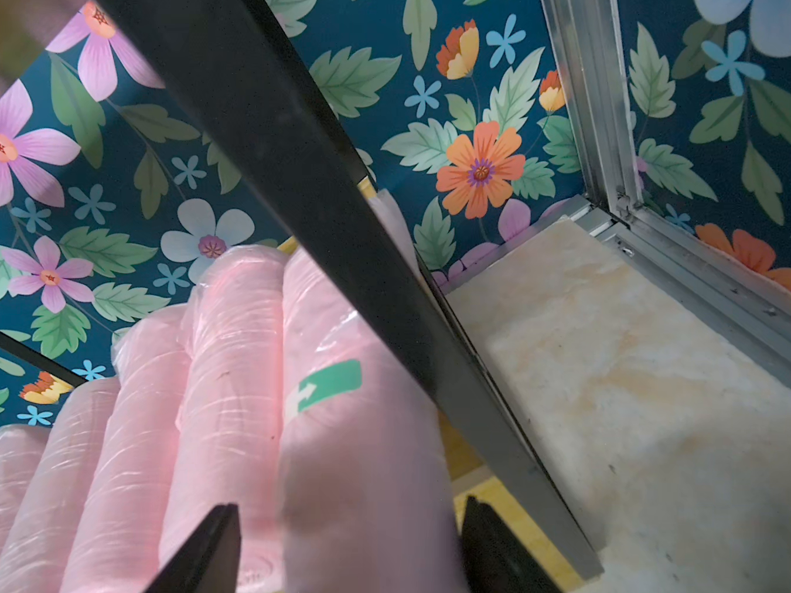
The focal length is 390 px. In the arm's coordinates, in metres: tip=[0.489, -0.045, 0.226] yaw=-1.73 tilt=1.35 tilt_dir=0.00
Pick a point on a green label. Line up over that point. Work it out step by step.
Green label: pixel (327, 383)
Spot straight below the gripper: (359, 527)
Offset right in the image ≈ 0.003 m
Offset up in the image ≈ 0.026 m
Image right, in the arm's axes = (cos(yaw), sin(yaw)) = (cos(-1.73), sin(-1.73)) = (-0.159, -0.987)
Image up, in the arm's axes = (-sin(yaw), cos(yaw)) = (0.987, -0.159)
Move = offset right × image right + offset up × image up = 0.003 × (-0.159, -0.987) + 0.026 × (0.987, -0.159) = (0.025, -0.007) m
New position = tip + move = (0.489, -0.045) + (0.025, -0.007) = (0.514, -0.052) m
Length of the move = √(0.025² + (-0.007)²) = 0.026 m
Lined up to begin with (within 0.02 m)? 0.026 ≥ 0.02, so no
